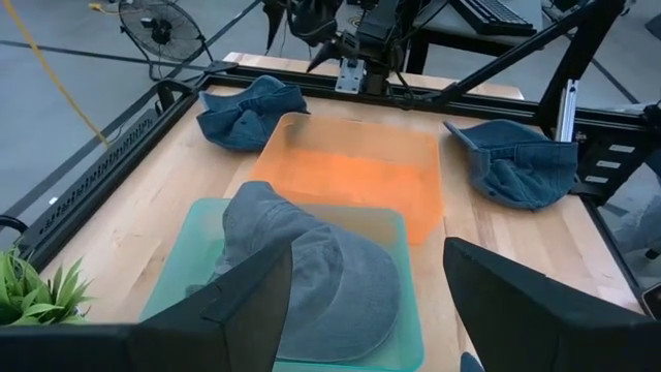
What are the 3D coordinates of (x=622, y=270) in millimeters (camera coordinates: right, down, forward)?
(390, 109, 446)

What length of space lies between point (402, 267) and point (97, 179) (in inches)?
17.72

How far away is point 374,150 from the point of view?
575 millimetres

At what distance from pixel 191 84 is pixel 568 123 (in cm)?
75.7

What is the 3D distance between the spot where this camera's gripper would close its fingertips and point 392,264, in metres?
0.28

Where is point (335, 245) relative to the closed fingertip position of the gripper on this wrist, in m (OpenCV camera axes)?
(-0.008, 0.036, 0.219)

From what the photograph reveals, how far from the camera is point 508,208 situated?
1.710 ft

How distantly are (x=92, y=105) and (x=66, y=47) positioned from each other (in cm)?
118.2

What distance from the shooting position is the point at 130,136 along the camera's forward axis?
56.8 centimetres

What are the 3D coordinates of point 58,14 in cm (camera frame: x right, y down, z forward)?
(-286.4, -182.0, 345.4)

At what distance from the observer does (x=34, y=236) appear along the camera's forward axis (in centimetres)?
40.6

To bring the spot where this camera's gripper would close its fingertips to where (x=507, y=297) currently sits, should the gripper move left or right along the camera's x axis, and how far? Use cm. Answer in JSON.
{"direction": "right", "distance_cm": 2.8}

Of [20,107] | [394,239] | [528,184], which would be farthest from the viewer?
[20,107]

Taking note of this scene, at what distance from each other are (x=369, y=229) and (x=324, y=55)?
0.32 m

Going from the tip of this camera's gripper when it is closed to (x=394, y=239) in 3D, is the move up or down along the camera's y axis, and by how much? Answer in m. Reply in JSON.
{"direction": "down", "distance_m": 0.040}

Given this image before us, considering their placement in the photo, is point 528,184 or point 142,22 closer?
point 528,184

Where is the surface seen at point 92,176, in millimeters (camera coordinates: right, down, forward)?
(-358, -20, 493)

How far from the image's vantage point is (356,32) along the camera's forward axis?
63.7 cm

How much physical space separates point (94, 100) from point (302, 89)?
2.30 meters

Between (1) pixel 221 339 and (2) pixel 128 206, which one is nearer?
(1) pixel 221 339

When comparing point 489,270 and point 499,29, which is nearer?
point 489,270

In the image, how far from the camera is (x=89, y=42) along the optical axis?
3020 millimetres

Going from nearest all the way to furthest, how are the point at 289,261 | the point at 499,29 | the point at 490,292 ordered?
the point at 490,292, the point at 289,261, the point at 499,29

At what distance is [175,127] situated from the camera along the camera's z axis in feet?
2.04

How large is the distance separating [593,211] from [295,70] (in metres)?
0.67

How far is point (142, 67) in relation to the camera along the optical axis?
8.984ft

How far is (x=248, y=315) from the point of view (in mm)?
69
